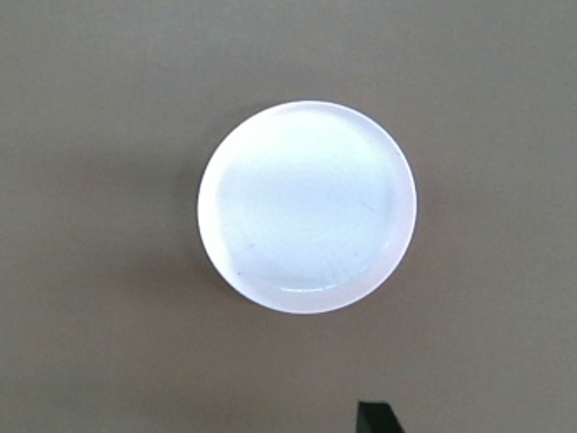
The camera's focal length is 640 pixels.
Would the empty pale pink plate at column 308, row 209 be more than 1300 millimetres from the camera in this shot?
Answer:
no
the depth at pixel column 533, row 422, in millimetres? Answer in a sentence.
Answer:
The distance between the lens and pixel column 533, row 422 is 635 millimetres.
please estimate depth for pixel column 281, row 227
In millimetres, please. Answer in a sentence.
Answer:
In this image, the depth of pixel column 281, row 227 is roughly 562 millimetres.
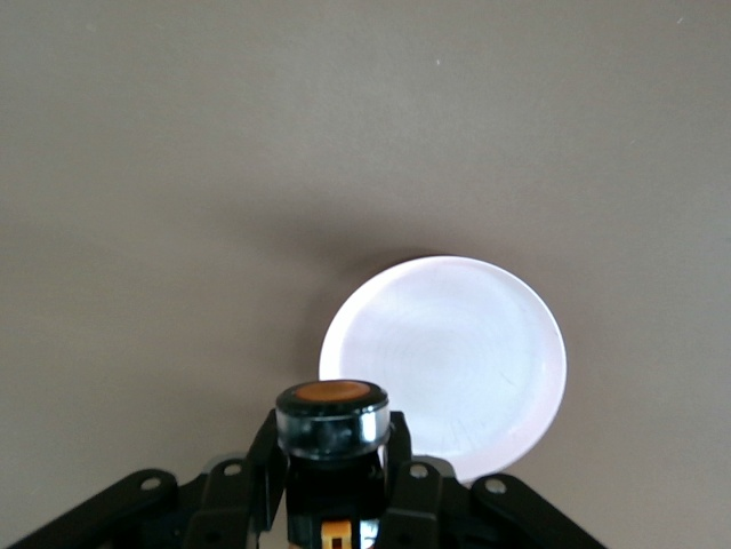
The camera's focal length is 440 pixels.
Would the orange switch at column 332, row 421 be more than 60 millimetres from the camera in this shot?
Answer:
yes
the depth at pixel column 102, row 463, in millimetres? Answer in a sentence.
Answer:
The distance between the lens and pixel column 102, row 463 is 382 millimetres.
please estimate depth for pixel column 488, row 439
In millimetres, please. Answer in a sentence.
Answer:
In this image, the depth of pixel column 488, row 439 is roughly 357 millimetres.
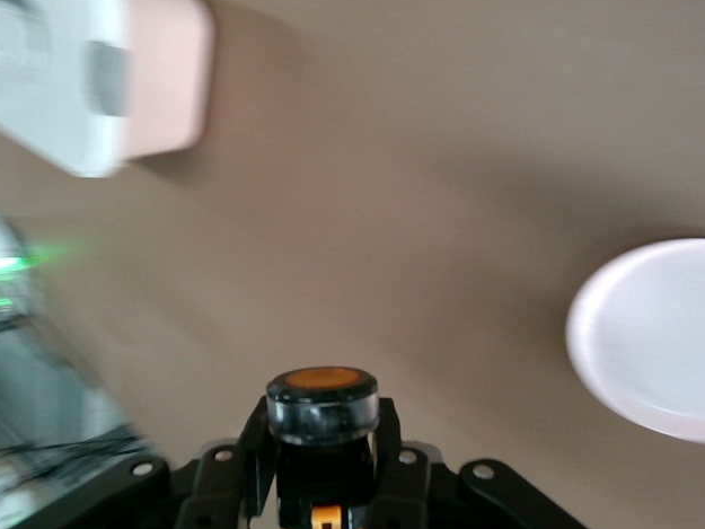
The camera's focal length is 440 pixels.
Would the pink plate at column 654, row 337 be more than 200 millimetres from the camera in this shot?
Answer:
yes
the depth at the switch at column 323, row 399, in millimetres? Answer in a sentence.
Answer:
The distance between the lens and the switch at column 323, row 399 is 119 millimetres.
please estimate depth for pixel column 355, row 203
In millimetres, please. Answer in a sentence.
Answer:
In this image, the depth of pixel column 355, row 203 is roughly 505 millimetres.
